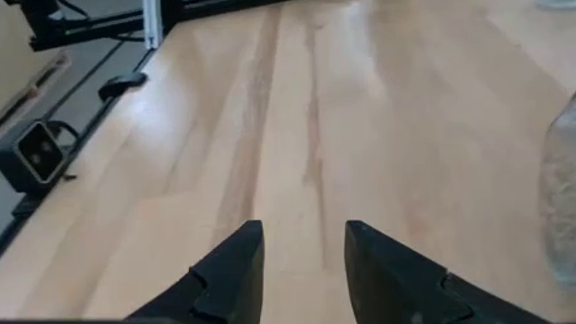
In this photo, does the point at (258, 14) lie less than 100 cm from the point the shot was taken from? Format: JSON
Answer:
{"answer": true}
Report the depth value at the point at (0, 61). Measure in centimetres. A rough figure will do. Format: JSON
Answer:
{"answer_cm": 251}
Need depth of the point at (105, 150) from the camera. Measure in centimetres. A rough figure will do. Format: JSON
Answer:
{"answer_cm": 38}
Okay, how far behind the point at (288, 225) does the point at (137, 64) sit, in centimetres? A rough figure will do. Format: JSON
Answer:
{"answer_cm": 30}
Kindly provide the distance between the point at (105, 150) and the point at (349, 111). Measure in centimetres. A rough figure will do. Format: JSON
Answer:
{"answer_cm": 23}
